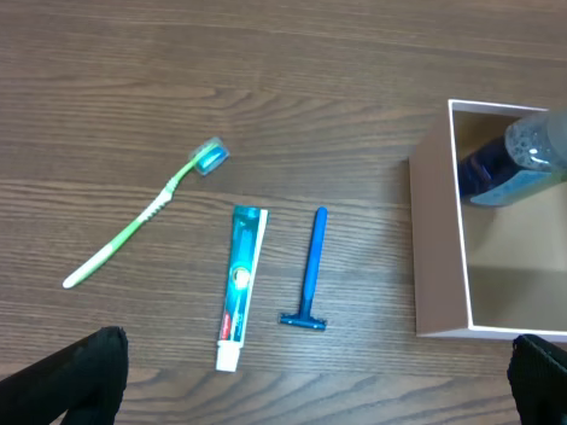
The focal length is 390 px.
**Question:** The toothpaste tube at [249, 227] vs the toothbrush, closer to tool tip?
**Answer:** the toothpaste tube

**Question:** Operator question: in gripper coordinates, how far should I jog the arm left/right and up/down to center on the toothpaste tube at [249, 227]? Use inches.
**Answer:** 2.6 inches left, 4.1 inches down

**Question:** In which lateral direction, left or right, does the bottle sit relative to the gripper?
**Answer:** right

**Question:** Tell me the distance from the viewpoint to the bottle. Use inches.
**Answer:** ~10.2 inches

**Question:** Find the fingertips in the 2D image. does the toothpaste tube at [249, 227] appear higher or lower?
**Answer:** higher

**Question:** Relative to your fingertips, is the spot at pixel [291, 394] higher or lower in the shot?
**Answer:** lower

